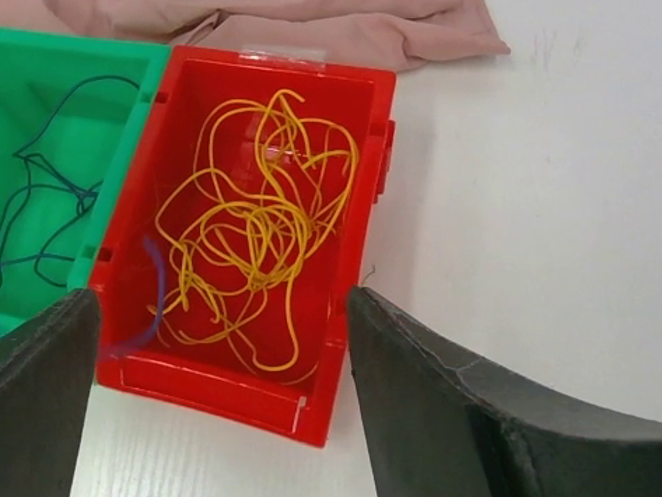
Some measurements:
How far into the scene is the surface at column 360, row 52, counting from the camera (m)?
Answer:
Roughly 0.376 m.
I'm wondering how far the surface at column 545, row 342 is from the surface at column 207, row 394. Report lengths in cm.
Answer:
Roughly 17.5 cm.
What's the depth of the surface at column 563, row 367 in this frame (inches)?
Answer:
It's roughly 13.0 in from the lens.
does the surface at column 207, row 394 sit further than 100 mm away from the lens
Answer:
yes
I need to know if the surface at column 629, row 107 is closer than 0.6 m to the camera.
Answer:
yes
